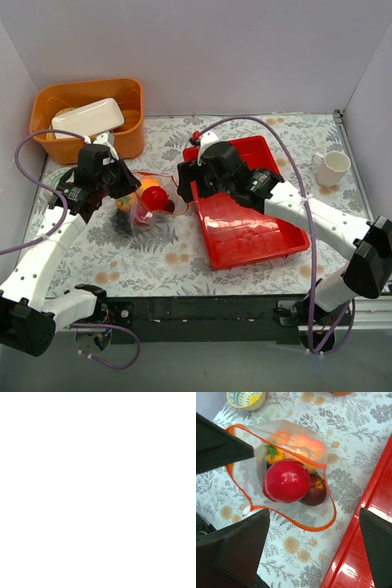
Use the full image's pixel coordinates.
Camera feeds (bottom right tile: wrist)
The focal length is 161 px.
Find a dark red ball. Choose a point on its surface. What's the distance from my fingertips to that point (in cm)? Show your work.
Where the fingertips would meet: pixel (314, 512), depth: about 14.9 cm
Dark red ball: pixel (316, 495), depth: about 30.1 cm
Ahead = object depth - fingertip depth = 30.1 - 14.9 = 15.2 cm
Right of the fingertips: about 0.3 cm
Down from the fingertips: about -1.2 cm
Straight-line distance = sqrt(ahead^2 + right^2 + down^2) = sqrt(15.2^2 + 0.3^2 + (-1.2)^2) = 15.3 cm
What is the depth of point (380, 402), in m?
0.404
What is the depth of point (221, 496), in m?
0.467
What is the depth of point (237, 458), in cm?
19.5
